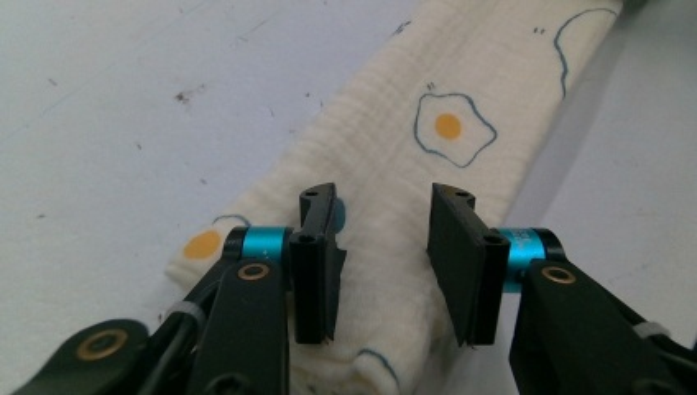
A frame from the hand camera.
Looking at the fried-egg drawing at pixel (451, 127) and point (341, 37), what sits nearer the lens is the fried-egg drawing at pixel (451, 127).
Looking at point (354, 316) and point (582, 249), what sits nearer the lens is point (354, 316).
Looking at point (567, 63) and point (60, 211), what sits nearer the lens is point (60, 211).
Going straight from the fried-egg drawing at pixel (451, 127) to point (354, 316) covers 8.1 cm.
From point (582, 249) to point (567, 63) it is 8.5 cm.
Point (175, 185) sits 13.0 cm from the camera.
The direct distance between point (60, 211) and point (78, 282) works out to 2.9 cm.
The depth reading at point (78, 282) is 11.2 cm.
